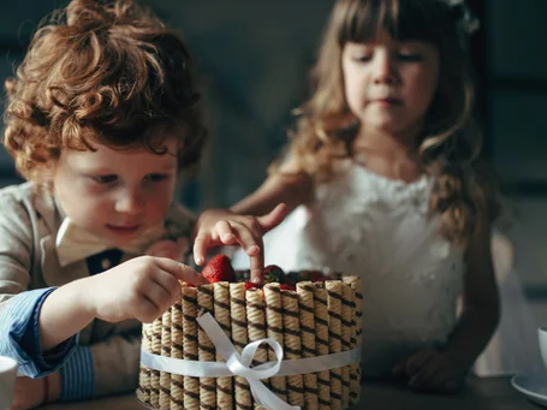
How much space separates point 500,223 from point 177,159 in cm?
73

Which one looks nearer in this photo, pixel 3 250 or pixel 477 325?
pixel 3 250

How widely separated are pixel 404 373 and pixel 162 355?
0.43 m

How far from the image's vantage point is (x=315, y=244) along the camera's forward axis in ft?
3.76

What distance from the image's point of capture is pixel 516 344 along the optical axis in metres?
1.46

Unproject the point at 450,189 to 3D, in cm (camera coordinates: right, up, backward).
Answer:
(30, 3, -114)

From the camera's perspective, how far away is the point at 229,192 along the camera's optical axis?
370 cm

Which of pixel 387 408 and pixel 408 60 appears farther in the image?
pixel 408 60

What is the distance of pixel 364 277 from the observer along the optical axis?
1122mm

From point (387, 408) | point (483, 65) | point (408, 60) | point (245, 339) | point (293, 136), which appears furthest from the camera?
point (483, 65)

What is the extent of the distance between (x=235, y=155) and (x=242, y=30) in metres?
0.84

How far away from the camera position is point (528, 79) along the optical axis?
3.14 meters

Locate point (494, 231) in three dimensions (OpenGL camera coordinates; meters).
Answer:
(0.51, -0.06, -1.55)

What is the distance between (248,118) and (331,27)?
2718mm

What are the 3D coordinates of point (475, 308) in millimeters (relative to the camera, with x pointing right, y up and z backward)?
(347, -178, -1157)

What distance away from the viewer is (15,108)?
2.87 feet

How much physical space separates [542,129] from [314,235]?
7.88 feet

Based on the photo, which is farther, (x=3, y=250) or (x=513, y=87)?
(x=513, y=87)

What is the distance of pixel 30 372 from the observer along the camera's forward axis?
0.71m

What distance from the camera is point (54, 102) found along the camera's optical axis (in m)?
0.83

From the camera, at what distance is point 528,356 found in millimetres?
1463

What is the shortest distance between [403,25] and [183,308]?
611 mm

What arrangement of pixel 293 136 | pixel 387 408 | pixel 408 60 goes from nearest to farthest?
pixel 387 408
pixel 408 60
pixel 293 136
